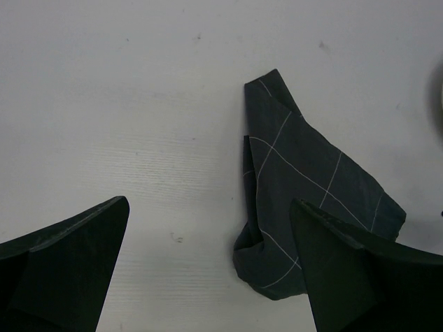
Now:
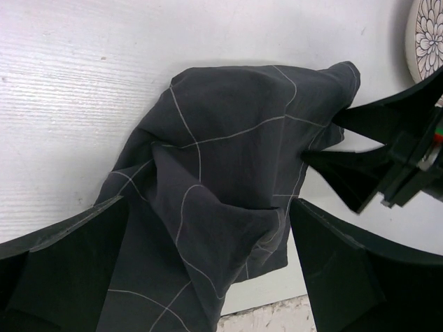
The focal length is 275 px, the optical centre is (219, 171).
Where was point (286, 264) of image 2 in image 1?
hidden
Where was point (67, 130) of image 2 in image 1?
[168, 183]
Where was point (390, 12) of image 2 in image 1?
[426, 86]
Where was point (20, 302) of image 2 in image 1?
on the gripper
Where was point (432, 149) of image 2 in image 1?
moved
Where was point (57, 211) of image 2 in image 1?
[156, 239]
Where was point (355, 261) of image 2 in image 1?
on the gripper
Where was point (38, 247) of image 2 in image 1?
on the gripper
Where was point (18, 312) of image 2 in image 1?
on the gripper
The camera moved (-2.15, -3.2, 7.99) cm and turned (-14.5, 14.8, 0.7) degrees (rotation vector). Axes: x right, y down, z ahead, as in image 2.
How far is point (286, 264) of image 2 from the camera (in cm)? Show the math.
In image 1: hidden, so can't triangulate
Estimated depth ≈ 33.9 cm
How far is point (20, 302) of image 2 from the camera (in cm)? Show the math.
In image 1: it moves with the camera, so can't triangulate
Estimated depth ≈ 6.9 cm
